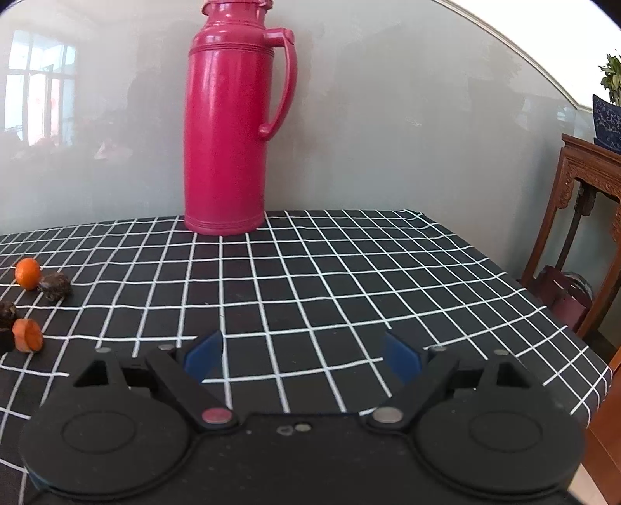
[request] What depth would a depth sensor at the camera report for the spot at pixel (x=473, y=55)? Round it.
[reply] roughly 48 cm
[request] How far does the spot at pixel (x=177, y=35) lie from the point of view of this shot? Round it.
[reply] roughly 34 cm
[request] Say the depth of the spot at pixel (x=307, y=176). Round it.
[reply] roughly 54 cm
